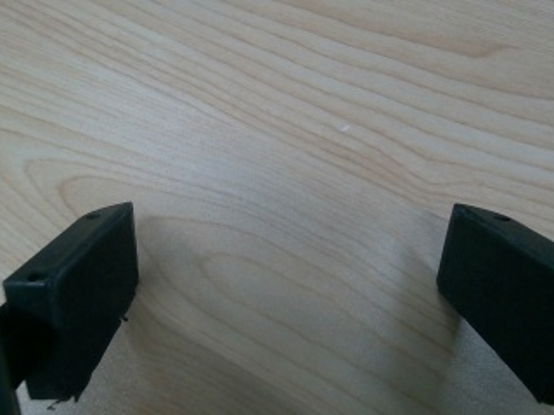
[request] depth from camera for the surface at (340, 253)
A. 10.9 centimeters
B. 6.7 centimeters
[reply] A
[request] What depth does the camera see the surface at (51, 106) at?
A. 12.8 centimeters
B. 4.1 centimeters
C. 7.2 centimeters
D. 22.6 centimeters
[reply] A
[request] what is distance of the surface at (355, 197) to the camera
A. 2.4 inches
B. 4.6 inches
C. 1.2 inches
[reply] B
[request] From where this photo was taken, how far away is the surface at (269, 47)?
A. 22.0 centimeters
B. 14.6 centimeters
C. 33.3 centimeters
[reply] B
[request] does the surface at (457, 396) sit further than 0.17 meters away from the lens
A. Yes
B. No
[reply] B
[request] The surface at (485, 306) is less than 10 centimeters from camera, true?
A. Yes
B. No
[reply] A
